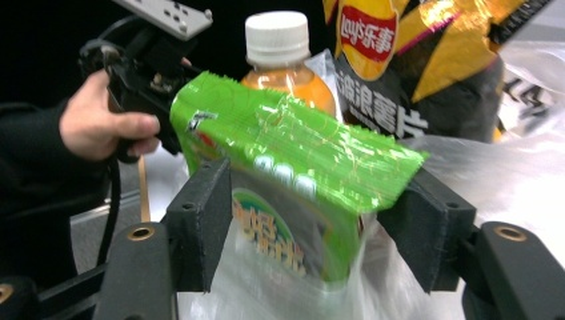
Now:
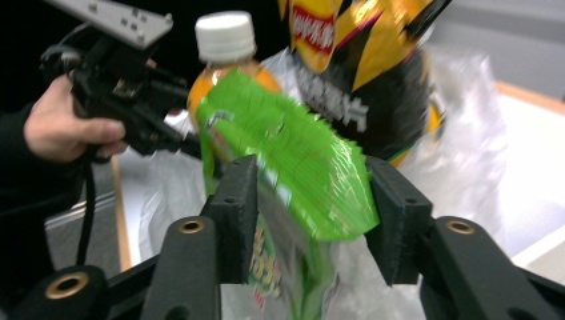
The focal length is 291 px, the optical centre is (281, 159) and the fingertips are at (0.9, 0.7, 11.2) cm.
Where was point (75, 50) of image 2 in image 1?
[114, 45]
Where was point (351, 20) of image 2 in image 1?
[419, 22]
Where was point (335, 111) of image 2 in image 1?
[386, 122]
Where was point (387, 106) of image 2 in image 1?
[454, 119]
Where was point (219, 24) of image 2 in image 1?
[270, 25]
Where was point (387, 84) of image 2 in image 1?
[457, 95]
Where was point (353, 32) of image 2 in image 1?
[422, 35]
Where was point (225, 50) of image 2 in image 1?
[275, 52]
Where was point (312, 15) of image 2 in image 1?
[368, 16]
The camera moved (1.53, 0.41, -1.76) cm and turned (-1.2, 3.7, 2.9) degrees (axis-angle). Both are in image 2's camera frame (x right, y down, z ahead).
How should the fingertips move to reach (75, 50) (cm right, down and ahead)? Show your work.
Match in image 1: (114, 45)
Lens distortion: small
Corrected for the turn = (114, 45) rotated by (1.2, -3.7, -2.9) degrees = (80, 43)
Disparity in y = 43 - 50 = -7 px, too small to triangulate
Depth by eye ≈ 21.8 cm
Right of the camera ≈ -15.7 cm
Down from the camera ≈ -8.3 cm
Offset = (right, down, depth) - fingertips = (-15.7, -8.3, 21.8) - (0.9, 0.7, 11.2) = (-16.6, -9.0, 10.6) cm
Between the fingers? no
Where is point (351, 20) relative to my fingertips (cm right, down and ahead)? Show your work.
Match in image 1: (419, 22)
Lens distortion: small
Corrected for the turn = (419, 22) rotated by (1.2, -3.7, -2.9) degrees = (391, 12)
Disparity in x = 391 - 351 = 40 px
Pixels from centre = 391 - 281 = 110 px
Depth = (focal length * move right - pixels from centre * move ahead) / disparity = (291 * 1.53 - 110 * (-1.76)) / 40 = (445.23 - (-193.6)) / 40 = 638.83 / 40 = 16.0 cm
Right of the camera = (x - centre x) * depth / focal length = (351 - 281) * 16.0 / 291 = 3.8 cm
Down from the camera = (y - centre y) * depth / focal length = (20 - 159) * 16.0 / 291 = -7.6 cm
Offset = (right, down, depth) - fingertips = (3.8, -7.6, 16.0) - (0.9, 0.7, 11.2) = (2.9, -8.3, 4.8) cm
Between the fingers? no
